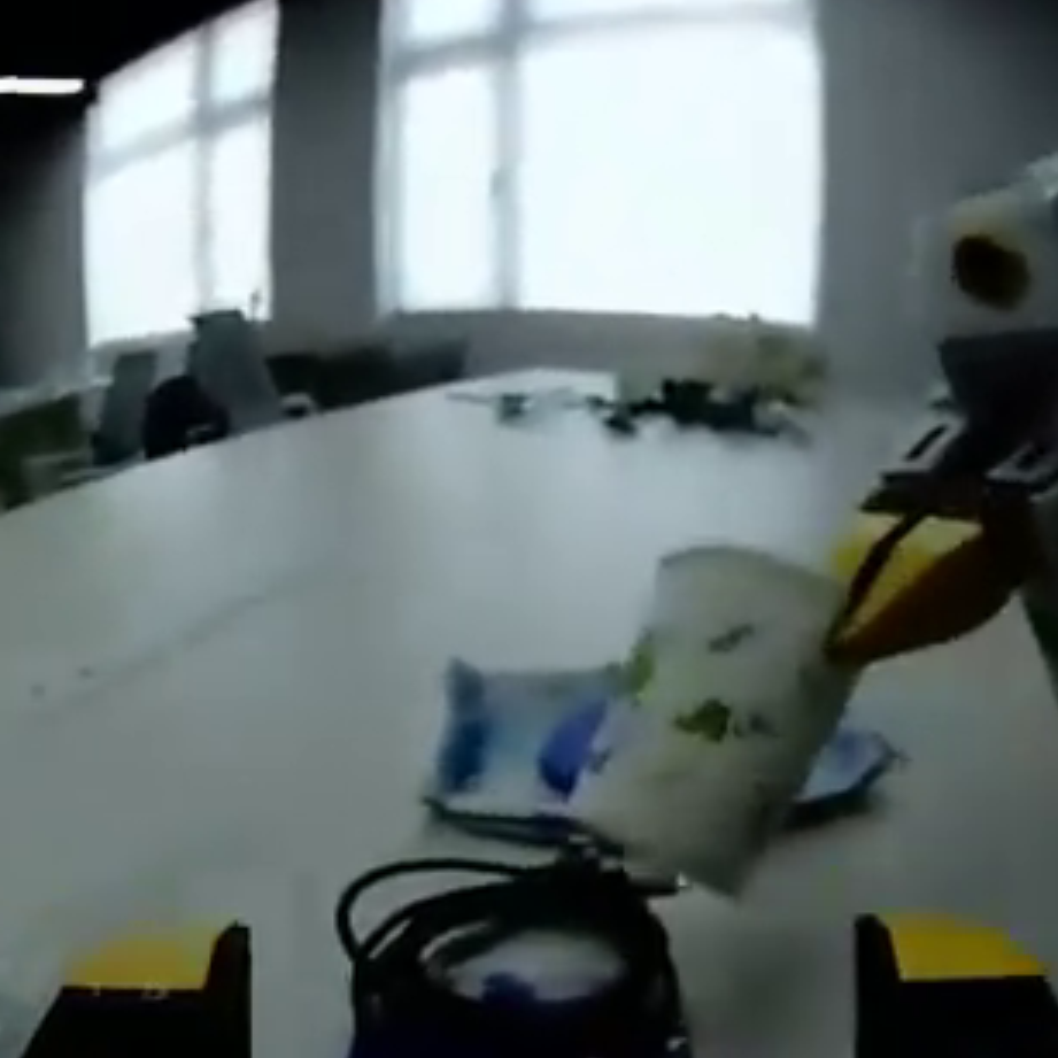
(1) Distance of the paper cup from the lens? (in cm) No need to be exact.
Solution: about 17 centimetres
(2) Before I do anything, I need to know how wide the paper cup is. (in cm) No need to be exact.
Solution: about 5 centimetres
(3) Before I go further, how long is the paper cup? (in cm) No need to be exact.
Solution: about 8 centimetres
